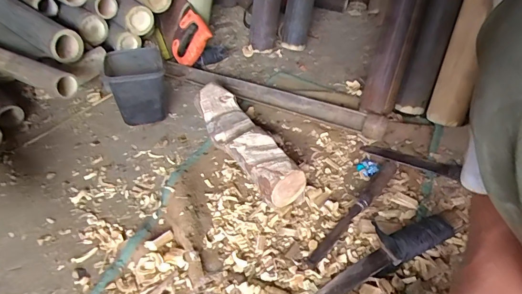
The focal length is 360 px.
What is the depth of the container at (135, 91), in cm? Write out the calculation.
Endpoints: (135, 48), (135, 125)
Real span: about 16.1 cm
Span in the image = 125 - 48 = 77 px
Depth = focal length * real span / span in the image = 360 * 16.1 / 77 = 75.3 cm
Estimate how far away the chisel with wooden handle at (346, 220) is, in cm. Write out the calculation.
Endpoints: (394, 162), (310, 267)
Real span: about 21.7 cm
Span in the image = sqrt((394 - 310)^2 + (267 - 162)^2) = 134 px
Depth = focal length * real span / span in the image = 360 * 21.7 / 134 = 58.3 cm
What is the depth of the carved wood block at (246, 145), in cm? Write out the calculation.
Endpoints: (199, 92), (297, 198)
Real span: about 27.3 cm
Span in the image = sqrt((297 - 199)^2 + (198 - 92)^2) = 144 px
Depth = focal length * real span / span in the image = 360 * 27.3 / 144 = 68.2 cm
